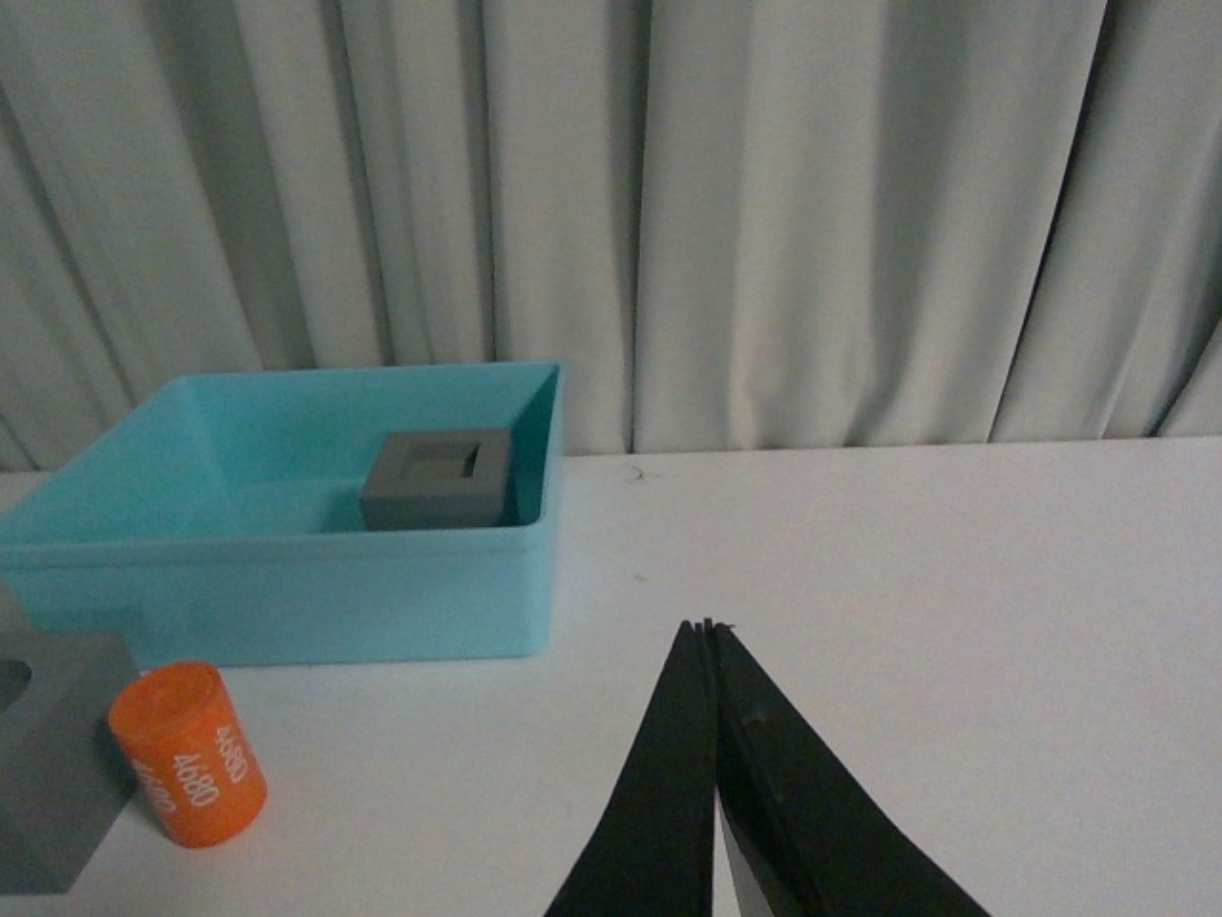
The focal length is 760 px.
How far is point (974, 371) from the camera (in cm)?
63.9
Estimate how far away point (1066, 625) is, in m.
0.48
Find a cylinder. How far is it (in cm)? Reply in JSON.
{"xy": [188, 751], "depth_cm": 33.3}
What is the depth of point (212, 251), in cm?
57.9
